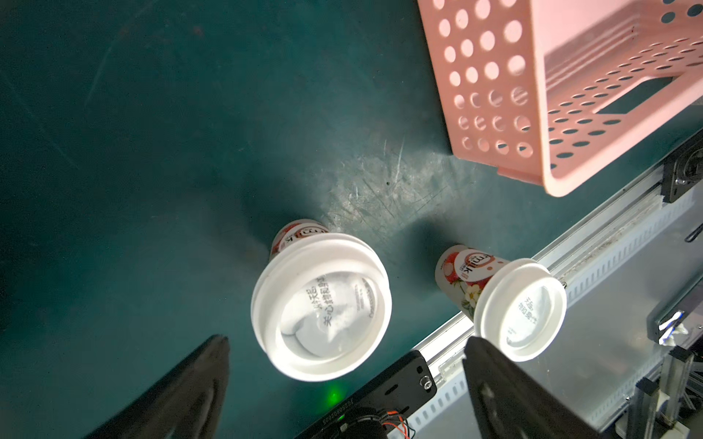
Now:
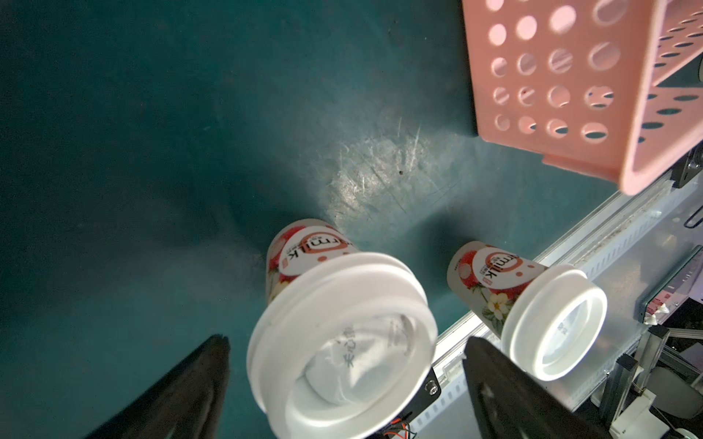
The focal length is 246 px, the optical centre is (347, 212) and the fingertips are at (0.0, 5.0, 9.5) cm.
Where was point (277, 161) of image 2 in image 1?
[288, 173]
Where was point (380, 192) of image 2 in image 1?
[371, 199]
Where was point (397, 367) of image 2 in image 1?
[363, 327]
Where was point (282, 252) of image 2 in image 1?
[281, 240]
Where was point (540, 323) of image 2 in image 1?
[502, 305]
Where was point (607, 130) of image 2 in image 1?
[531, 146]
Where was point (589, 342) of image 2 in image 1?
[555, 331]
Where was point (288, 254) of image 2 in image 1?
[286, 240]
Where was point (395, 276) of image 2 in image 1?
[355, 249]
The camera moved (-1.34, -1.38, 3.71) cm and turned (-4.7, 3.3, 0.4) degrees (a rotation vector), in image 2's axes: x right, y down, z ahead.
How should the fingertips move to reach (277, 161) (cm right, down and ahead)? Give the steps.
In image 1: (288, 173)
Lens distortion: small
Without the rotation = (288, 173) rotated by (4.7, -3.3, -0.4) degrees = (271, 152)
Disparity in y = 152 - 161 = -9 px, too small to triangulate
Estimated depth ≈ 12.5 cm
Right of the camera ≈ -3.6 cm
Down from the camera ≈ -2.4 cm
Offset = (right, down, depth) - fingertips = (-3.6, -2.4, 12.5) - (0.0, 5.0, 9.5) = (-3.6, -7.4, 3.0) cm
Between the fingers? no
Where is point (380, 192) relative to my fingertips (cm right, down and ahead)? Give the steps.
In image 1: (371, 199)
Lens distortion: small
Without the rotation = (371, 199) rotated by (4.7, -3.3, -0.4) degrees = (357, 179)
Disparity in x = 357 - 380 = -23 px
Pixels from centre = 357 - 347 = 10 px
Depth = (focal length * move right - pixels from centre * move ahead) / disparity = (246 * (-1.34) - 10 * 3.71) / (-23) = (-329.64 - 37.1) / (-23) = -366.74 / (-23) = 15.9 cm
Right of the camera = (x - centre x) * depth / focal length = (380 - 347) * 15.9 / 246 = 2.1 cm
Down from the camera = (y - centre y) * depth / focal length = (192 - 212) * 15.9 / 246 = -1.3 cm
Offset = (right, down, depth) - fingertips = (2.1, -1.3, 15.9) - (0.0, 5.0, 9.5) = (2.1, -6.3, 6.4) cm
Between the fingers? no
